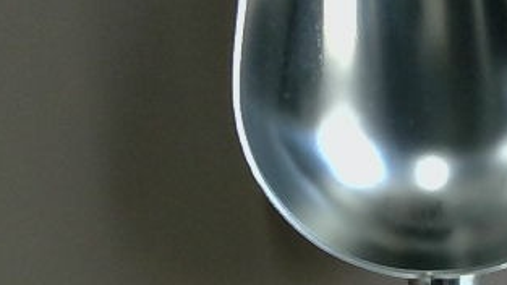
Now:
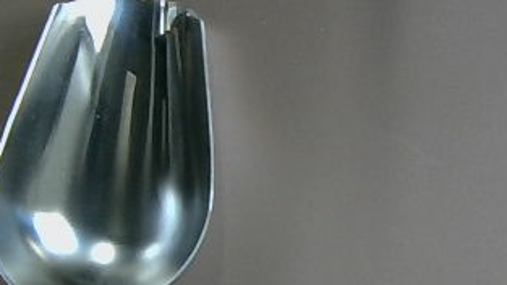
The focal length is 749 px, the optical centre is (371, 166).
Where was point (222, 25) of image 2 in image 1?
out of view
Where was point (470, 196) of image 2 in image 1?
out of view
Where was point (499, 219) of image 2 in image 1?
out of view
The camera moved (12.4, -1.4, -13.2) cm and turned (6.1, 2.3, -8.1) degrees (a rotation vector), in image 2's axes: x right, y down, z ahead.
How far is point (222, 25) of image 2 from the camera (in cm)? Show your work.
In image 1: out of view, so can't triangulate
Depth ≈ 35.4 cm
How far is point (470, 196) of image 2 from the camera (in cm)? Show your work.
In image 1: out of view, so can't triangulate
Depth ≈ 35.4 cm
